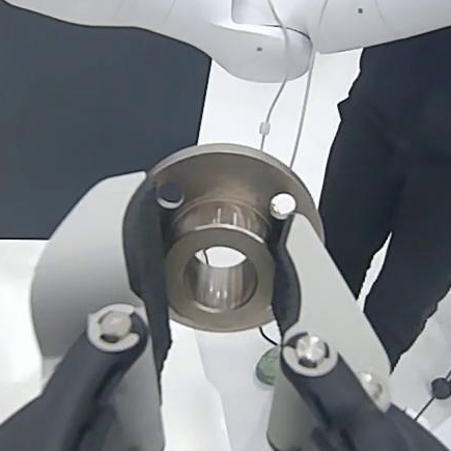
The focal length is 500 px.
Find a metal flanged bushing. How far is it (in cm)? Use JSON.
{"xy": [217, 224], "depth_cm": 12.7}
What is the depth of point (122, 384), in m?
0.082
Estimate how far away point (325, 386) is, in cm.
7.8
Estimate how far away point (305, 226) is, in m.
0.123
